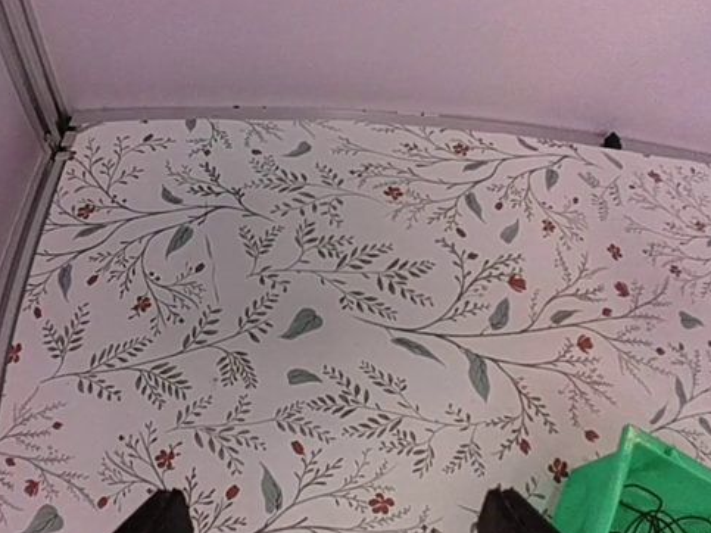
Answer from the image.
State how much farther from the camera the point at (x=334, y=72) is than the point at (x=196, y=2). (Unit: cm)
8.0 cm
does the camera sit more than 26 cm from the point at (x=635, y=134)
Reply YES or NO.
YES
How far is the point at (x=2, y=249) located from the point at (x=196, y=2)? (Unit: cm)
27.7 cm
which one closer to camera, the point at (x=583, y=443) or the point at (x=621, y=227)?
The point at (x=583, y=443)
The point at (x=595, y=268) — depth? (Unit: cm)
40.8 cm
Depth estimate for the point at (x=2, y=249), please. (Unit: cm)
37.0 cm
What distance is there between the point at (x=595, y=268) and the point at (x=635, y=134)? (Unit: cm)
24.1 cm
